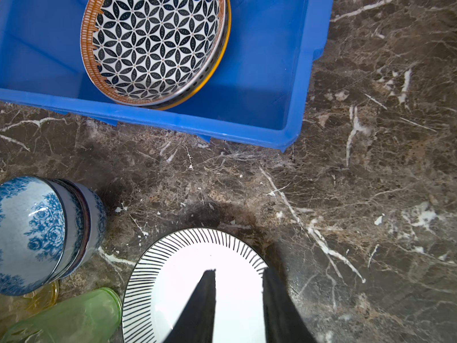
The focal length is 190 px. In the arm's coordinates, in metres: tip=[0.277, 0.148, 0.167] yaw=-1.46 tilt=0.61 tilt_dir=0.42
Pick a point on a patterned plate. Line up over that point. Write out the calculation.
Patterned plate: pixel (152, 47)
Spot straight below the gripper: (263, 225)
Gap right in the image ≈ -0.148 m
Gap up in the image ≈ 0.231 m
Image right, in the arm's axes = (cos(yaw), sin(yaw)) = (cos(-1.46), sin(-1.46)) = (0.111, -0.994)
Image up, in the arm's axes = (-sin(yaw), cos(yaw)) = (0.994, 0.111)
Move = gap right × image right + gap up × image up = -0.148 × (0.111, -0.994) + 0.231 × (0.994, 0.111) = (0.213, 0.173) m
Target = tip + move = (0.277, 0.148) + (0.213, 0.173) = (0.490, 0.321) m
Distance to move = √(0.213² + 0.173²) = 0.274 m
Lined up to begin with (within 0.02 m)? 0.274 ≥ 0.02, so no
